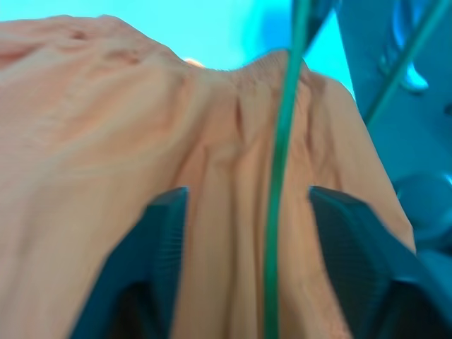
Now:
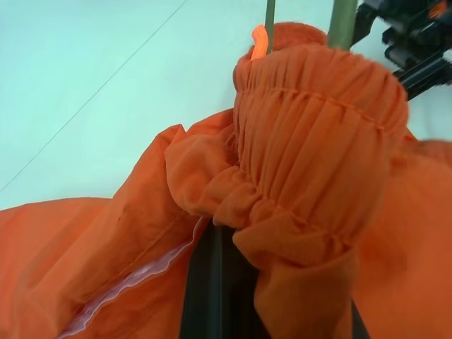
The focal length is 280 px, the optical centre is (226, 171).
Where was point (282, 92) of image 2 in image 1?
moved
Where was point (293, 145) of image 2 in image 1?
moved
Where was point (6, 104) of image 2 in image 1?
out of view
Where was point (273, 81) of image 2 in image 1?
moved
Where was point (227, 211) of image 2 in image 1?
moved
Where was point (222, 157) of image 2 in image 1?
moved
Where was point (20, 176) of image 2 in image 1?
out of view
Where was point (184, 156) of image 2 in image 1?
moved
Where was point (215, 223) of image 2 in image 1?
moved
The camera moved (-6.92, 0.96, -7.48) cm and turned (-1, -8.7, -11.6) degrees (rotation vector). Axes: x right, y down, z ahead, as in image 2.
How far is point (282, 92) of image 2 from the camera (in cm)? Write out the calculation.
Match in image 1: it moved, so can't triangulate
Depth by eye ≈ 6.1 cm
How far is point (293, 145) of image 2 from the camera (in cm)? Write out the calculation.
Match in image 1: it moved, so can't triangulate
Depth by eye ≈ 5.9 cm
